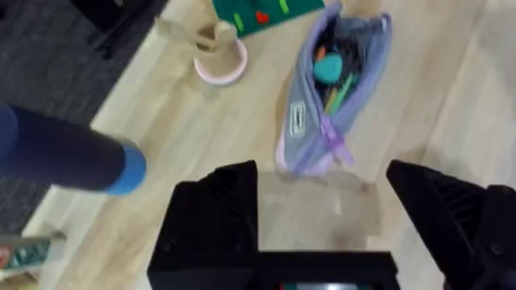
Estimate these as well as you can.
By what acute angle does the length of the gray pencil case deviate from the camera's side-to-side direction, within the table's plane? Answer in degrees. 72 deg
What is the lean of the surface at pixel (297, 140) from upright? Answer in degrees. 34 deg
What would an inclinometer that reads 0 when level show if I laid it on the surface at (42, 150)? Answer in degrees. 84 deg
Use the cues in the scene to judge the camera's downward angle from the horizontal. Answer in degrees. 75 deg
